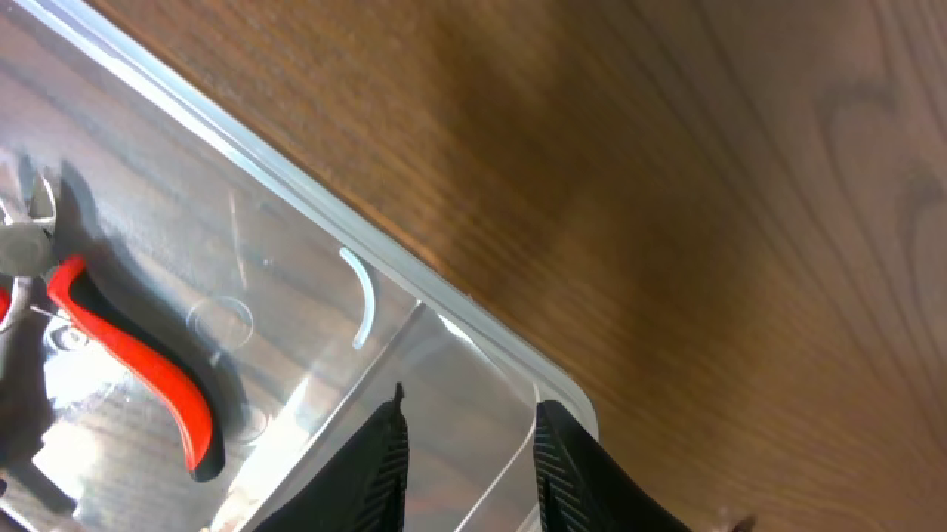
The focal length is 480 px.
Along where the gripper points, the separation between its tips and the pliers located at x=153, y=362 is 5.3 centimetres.
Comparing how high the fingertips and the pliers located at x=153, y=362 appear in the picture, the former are lower.
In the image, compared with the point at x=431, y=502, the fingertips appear higher.
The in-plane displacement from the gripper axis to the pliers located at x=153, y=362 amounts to 10.2 centimetres left and 2.1 centimetres down.
